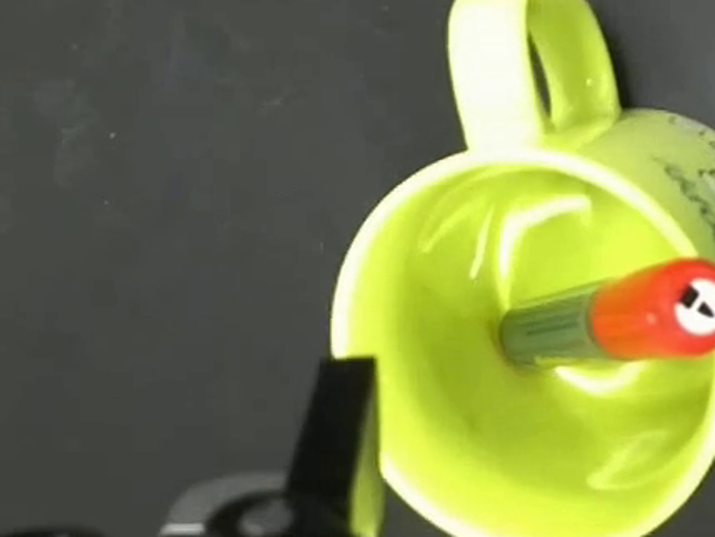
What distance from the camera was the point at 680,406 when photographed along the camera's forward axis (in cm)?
28.8

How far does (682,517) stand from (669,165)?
0.127 metres

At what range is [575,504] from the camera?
0.891 ft

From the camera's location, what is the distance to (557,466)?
0.287 m

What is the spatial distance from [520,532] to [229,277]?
6.23 inches

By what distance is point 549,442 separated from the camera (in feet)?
0.967

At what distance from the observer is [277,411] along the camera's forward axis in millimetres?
393

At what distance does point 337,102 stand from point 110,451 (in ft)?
0.499

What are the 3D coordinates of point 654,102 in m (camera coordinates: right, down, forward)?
(0.078, -0.044, 0.316)

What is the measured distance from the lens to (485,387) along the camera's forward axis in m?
0.301

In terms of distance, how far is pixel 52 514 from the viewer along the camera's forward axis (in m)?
0.447

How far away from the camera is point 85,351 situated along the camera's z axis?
424 mm

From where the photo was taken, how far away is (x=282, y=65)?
1.200 feet

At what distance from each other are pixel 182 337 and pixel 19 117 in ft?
0.297

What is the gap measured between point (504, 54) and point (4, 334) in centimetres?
25.2

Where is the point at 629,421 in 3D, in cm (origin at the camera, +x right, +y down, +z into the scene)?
(6.7, 3.8, 29.7)

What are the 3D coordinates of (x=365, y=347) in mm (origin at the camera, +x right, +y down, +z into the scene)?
(2, 17, 265)

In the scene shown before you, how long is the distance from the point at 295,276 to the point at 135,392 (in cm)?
7.8
